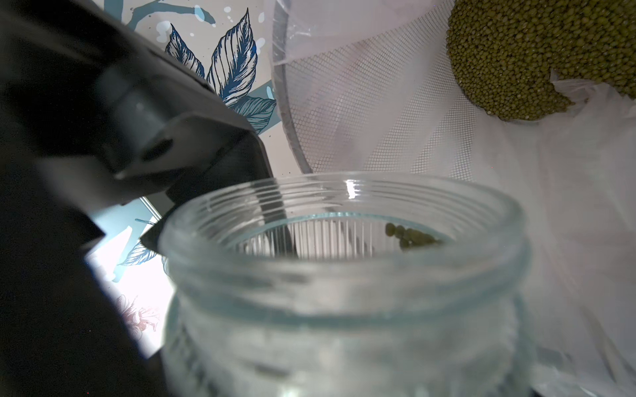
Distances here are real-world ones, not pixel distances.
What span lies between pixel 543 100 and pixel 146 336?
675 millimetres

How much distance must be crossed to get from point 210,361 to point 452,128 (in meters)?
0.33

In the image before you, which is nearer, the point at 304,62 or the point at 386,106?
the point at 304,62

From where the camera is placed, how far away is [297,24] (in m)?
0.14

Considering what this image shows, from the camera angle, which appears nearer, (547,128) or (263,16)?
(547,128)

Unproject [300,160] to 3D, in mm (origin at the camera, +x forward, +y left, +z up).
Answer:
(225, 17, 32)

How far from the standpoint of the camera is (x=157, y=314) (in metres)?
0.42

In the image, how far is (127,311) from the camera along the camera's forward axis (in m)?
0.40

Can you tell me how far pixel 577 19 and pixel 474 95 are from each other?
104 millimetres

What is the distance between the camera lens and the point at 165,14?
0.44 m

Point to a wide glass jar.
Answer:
[343, 275]

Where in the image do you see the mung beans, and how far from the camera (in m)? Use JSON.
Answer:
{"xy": [537, 52], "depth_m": 0.218}

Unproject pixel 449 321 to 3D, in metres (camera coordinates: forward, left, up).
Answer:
(0.147, -0.087, -0.079)

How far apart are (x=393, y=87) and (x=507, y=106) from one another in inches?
5.65

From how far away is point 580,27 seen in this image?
19.0 centimetres

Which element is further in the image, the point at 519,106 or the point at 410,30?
the point at 519,106

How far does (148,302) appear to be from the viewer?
0.41 meters

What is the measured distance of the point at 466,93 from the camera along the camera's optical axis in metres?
0.30

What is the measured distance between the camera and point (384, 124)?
0.26m
